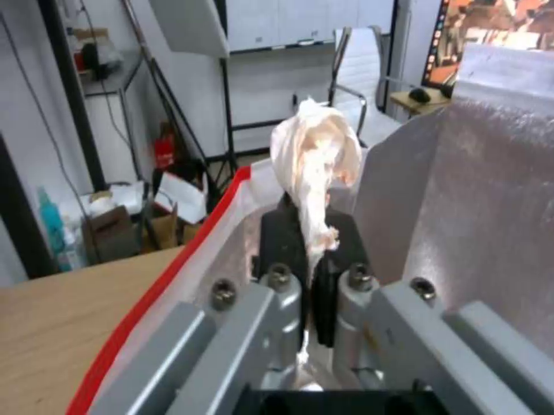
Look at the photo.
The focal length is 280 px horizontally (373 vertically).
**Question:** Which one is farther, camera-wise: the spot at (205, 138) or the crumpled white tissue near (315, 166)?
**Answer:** The spot at (205, 138) is more distant.

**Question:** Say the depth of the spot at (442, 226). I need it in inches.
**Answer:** Its depth is about 11.5 in.

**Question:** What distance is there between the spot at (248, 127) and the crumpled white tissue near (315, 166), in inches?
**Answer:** My estimate is 107.6 in.

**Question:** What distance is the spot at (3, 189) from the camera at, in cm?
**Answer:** Roughly 60.4 cm from the viewpoint.

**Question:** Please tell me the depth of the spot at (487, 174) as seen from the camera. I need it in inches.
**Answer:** Its depth is about 10.0 in.

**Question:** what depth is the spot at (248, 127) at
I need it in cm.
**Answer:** 277.3 cm.

